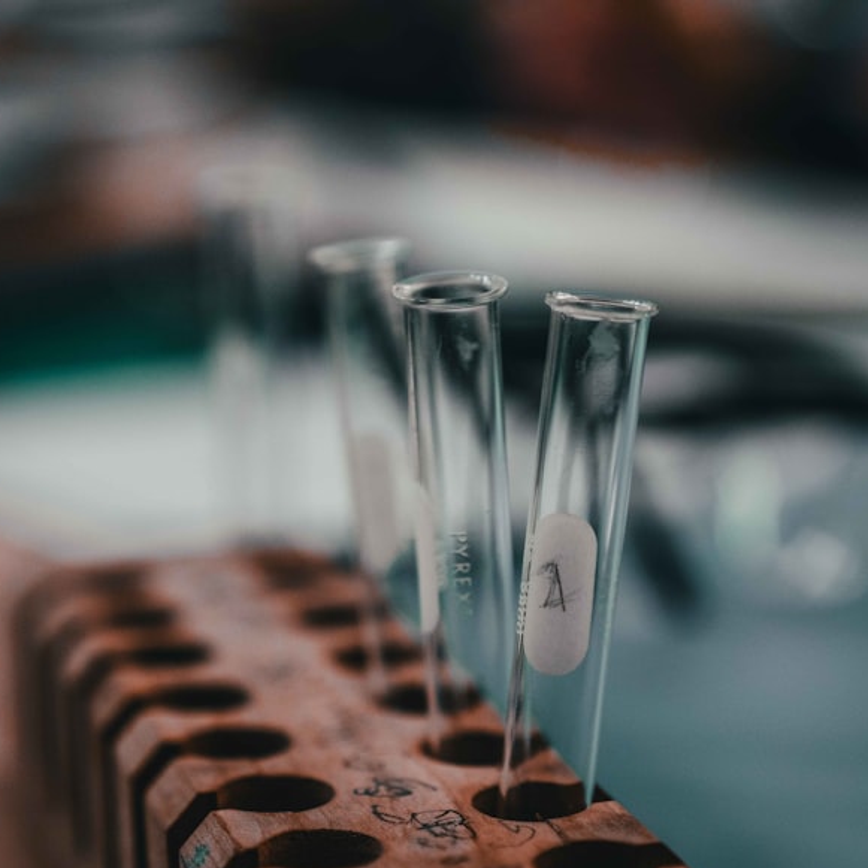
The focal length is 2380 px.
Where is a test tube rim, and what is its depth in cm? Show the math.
Position in the image: (450, 278)
Edge pixels: (392, 292), (508, 287)
Apparent span = sqrt((508 - 392)**2 + (292 - 287)**2) = 116 px
Physical span ~ 2.3 cm
Depth = focal length * physical span / apparent span = 2380 * 2.3 / 116 = 47.2 cm
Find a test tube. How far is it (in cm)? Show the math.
Position in the image: (575, 538)
Edge pixels: (526, 816), (602, 301)
Apparent span = sqrt((602 - 526)**2 + (816 - 301)**2) = 521 px
Physical span ~ 9.9 cm
Depth = focal length * physical span / apparent span = 2380 * 9.9 / 521 = 45.2 cm
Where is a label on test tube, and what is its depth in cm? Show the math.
Position in the image: (560, 593)
Edge pixels: (553, 674), (566, 513)
Apparent span = sqrt((566 - 553)**2 + (674 - 513)**2) = 162 px
Physical span ~ 3.1 cm
Depth = focal length * physical span / apparent span = 2380 * 3.1 / 162 = 45.5 cm
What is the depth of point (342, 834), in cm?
46.2
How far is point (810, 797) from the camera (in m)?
0.608
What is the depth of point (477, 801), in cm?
47.7
